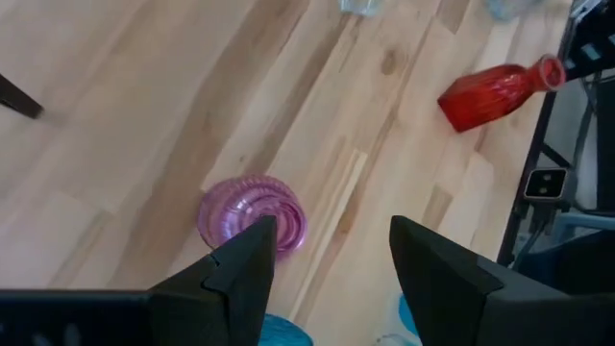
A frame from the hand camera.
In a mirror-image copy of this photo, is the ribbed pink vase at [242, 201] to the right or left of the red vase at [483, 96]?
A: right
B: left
A: right
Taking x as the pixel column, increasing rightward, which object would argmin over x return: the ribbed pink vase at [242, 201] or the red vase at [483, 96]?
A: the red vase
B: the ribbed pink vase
B: the ribbed pink vase
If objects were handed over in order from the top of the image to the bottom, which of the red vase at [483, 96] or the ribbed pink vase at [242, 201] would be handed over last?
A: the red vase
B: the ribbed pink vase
B: the ribbed pink vase
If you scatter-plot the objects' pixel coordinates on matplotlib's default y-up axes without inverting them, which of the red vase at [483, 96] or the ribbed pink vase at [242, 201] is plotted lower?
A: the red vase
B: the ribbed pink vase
A: the red vase
